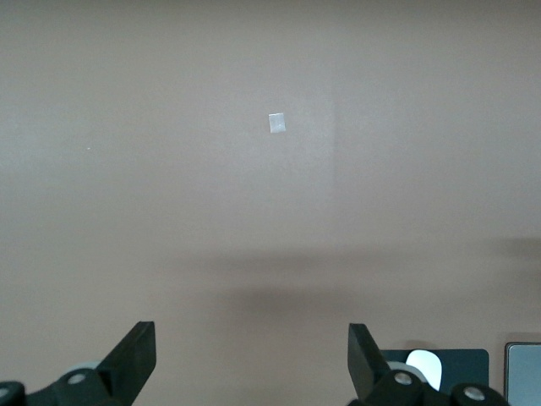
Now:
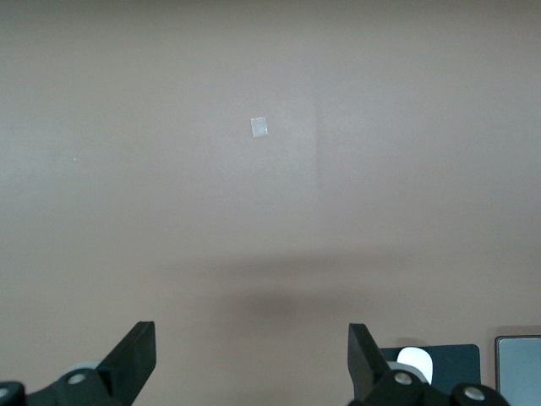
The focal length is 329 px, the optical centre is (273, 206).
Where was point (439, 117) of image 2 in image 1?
[458, 120]
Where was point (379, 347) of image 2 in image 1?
[386, 348]
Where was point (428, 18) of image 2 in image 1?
[452, 19]
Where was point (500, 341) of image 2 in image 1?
[510, 347]
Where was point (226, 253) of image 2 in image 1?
[239, 249]
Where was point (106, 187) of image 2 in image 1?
[118, 178]
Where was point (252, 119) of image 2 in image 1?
[270, 115]
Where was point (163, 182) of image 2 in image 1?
[177, 175]
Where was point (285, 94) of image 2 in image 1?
[304, 91]
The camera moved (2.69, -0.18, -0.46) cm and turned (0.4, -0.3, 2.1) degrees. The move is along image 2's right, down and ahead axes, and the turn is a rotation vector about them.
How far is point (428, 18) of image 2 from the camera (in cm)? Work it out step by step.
Match in image 1: (452, 19)
Lens distortion: small
Without the rotation = (452, 19) rotated by (-0.4, 0.3, -2.1) degrees = (447, 15)
Shift in x = 447 − 428 = 19 px
Pixels from centre = 447 − 273 = 174 px
Depth = (focal length × move right − pixels from centre × move ahead) ÷ shift = (329 × 2.69 − 174 × (-0.46)) ÷ 19 = (885.01 − (-80.04)) ÷ 19 = 965.05 ÷ 19 = 50.8 cm
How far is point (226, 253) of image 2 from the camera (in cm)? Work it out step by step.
Match in image 1: (239, 249)
Lens distortion: small
Without the rotation = (239, 249) rotated by (-0.4, 0.3, -2.1) degrees = (242, 253)
Shift in x = 242 − 226 = 16 px
Pixels from centre = 242 − 273 = -31 px
Depth = (focal length × move right − pixels from centre × move ahead) ÷ shift = (329 × 2.69 − (-31) × (-0.46)) ÷ 16 = (885.01 − 14.26) ÷ 16 = 870.75 ÷ 16 = 54.4 cm
